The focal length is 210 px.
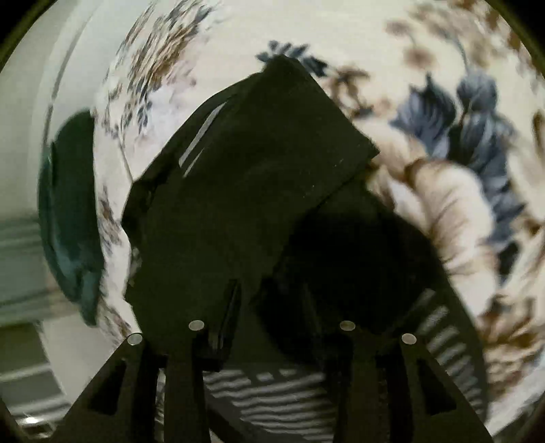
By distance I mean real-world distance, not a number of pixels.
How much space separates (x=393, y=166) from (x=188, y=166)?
17.3 centimetres

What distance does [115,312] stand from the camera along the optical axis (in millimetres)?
448

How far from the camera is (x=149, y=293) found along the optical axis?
260mm

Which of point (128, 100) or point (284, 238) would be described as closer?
point (284, 238)

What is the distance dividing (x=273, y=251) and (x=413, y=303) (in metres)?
0.101

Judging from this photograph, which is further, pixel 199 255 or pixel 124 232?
pixel 124 232

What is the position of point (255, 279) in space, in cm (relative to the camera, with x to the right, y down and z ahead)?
(-1.1, 3.7, 15.6)

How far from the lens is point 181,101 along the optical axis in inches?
7.71

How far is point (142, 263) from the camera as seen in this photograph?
257 mm

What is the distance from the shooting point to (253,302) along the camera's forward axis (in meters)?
0.157

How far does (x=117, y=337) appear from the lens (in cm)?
52.4

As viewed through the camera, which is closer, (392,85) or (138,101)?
(392,85)

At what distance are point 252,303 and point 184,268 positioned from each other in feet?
0.302

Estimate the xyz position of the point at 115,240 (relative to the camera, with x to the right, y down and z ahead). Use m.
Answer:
(-0.323, 0.021, 0.352)

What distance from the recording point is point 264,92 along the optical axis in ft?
0.440

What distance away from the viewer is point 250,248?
0.519 feet

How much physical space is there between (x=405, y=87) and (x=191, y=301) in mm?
272

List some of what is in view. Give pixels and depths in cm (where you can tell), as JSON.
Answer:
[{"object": "folded garment", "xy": [245, 170], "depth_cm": 15.2}, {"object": "folded dark green blanket", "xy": [72, 222]}]
